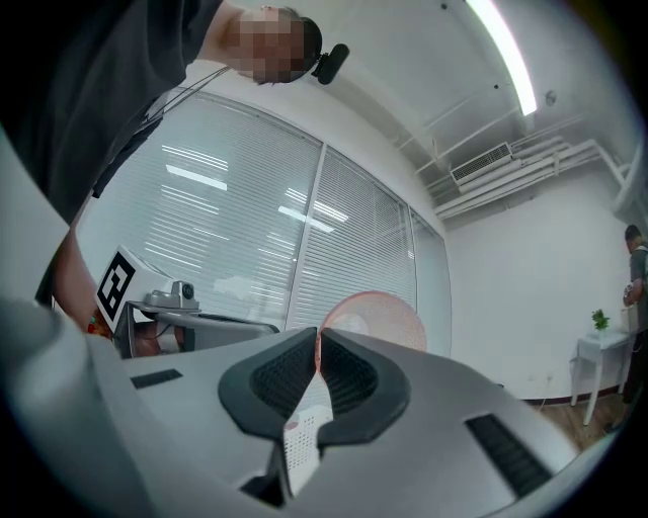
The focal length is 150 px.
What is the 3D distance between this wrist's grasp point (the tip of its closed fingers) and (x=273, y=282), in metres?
0.566

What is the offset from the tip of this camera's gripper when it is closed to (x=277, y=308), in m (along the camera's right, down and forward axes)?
(-0.176, 0.178, 0.509)

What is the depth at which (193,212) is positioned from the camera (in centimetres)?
52.0

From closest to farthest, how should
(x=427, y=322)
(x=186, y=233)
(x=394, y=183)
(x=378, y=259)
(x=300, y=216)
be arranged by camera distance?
(x=186, y=233), (x=300, y=216), (x=378, y=259), (x=427, y=322), (x=394, y=183)

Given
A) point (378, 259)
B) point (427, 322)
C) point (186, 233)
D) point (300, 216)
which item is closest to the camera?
point (186, 233)

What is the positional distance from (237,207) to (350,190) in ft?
2.511

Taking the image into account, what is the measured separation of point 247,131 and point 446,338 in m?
2.712

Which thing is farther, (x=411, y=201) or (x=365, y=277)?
(x=411, y=201)

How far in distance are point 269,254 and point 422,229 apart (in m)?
1.679

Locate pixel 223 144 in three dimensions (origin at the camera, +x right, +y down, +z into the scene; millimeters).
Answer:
(-532, -599, 639)

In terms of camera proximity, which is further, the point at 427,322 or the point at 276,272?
the point at 427,322

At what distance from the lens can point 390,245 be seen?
3.690ft

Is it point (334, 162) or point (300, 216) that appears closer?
point (300, 216)

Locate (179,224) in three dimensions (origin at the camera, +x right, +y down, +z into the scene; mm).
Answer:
(-572, -121, 481)

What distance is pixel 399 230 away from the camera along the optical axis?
125.7 centimetres

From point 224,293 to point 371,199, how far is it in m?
1.152

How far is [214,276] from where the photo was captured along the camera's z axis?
1.700 ft

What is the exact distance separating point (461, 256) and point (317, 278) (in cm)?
232.9

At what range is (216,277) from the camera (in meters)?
0.521

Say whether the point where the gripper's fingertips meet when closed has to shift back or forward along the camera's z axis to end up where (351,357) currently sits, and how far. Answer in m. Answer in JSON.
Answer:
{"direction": "back", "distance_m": 0.030}

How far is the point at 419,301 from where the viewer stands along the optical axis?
1.178 m

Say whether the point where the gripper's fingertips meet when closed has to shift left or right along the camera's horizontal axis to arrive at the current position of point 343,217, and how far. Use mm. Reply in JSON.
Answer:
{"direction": "right", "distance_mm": 149}

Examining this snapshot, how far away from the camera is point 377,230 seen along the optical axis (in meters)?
1.084

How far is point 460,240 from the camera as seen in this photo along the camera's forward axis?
186.1cm

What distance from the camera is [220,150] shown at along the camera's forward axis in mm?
625

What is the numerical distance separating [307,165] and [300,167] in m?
0.063

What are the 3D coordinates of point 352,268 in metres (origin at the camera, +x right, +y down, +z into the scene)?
(0.185, 0.085, 0.870)
